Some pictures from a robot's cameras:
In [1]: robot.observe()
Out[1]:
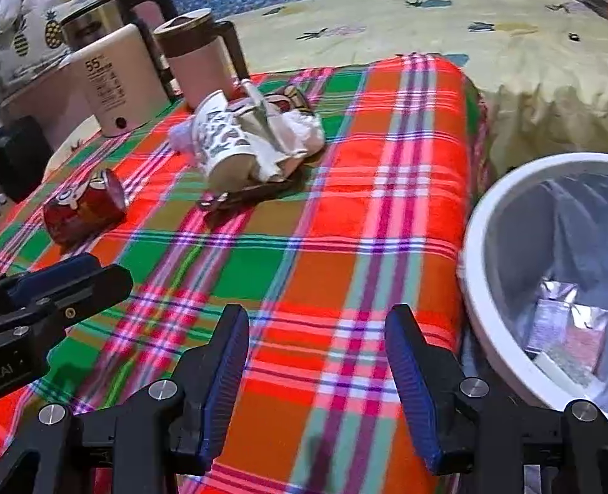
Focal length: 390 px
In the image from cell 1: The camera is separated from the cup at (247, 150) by 12 in.
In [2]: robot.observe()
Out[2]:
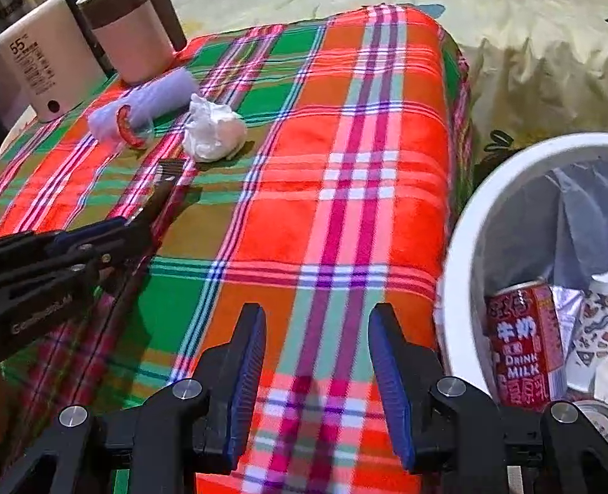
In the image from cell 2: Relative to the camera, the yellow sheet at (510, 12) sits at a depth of 18 in.
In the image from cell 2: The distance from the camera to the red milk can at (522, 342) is 8 in.
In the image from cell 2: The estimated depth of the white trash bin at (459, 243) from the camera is 7 in.
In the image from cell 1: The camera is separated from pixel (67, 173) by 19 in.
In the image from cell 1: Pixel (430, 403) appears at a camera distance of 3 in.
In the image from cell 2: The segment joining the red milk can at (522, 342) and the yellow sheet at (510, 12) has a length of 21 in.
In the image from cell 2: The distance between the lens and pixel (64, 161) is 13 in.
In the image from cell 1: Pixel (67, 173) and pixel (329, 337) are 19 in apart.
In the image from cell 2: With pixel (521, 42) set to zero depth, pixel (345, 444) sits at -11 in.
